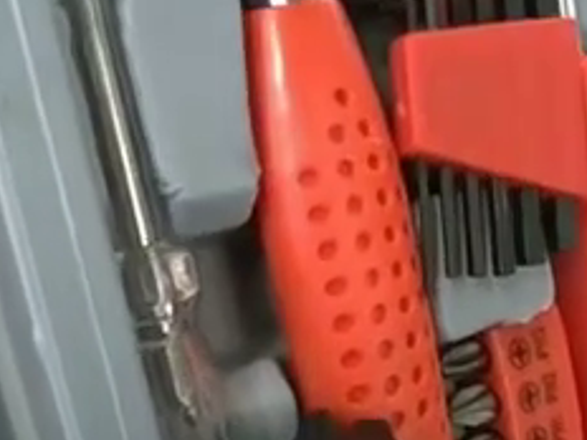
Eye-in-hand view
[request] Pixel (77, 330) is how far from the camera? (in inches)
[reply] Pixel (77, 330) sits about 3.4 in away.
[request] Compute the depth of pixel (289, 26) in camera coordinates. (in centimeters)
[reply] It's 10.5 cm away.
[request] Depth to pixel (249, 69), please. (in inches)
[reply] I'd say 4.1 in.
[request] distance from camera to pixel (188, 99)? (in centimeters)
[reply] 9.7 cm, roughly.
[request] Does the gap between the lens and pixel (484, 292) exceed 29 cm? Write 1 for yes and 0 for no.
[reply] 0
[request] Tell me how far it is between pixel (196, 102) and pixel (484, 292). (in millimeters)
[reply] Around 52 mm.
